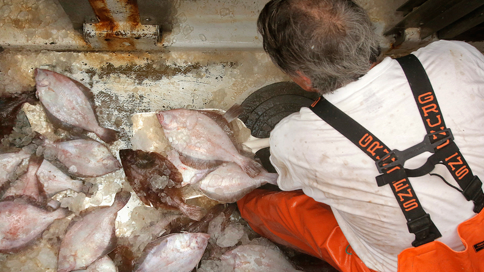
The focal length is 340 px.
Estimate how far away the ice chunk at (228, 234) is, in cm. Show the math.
Edge pixels: (240, 223), (221, 247)
True span ≈ 25.1 cm
Span in pixels = √((240 − 221)² + (247 − 223)²) = 31 px
Depth = focal length × true span / span in pixels = 340 × 25.1 / 31 = 275.3 cm
